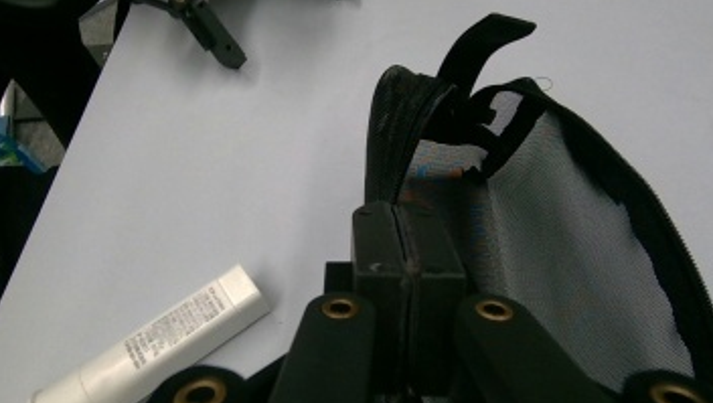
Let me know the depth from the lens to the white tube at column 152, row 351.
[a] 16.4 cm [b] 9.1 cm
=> a
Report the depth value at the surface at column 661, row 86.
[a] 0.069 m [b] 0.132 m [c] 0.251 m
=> c
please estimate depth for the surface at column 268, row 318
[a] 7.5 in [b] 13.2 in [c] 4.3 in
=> a
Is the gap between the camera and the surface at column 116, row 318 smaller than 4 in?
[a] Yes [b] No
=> b
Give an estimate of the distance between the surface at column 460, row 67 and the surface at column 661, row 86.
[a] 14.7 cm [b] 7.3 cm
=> a
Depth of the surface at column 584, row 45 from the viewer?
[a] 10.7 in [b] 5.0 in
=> a
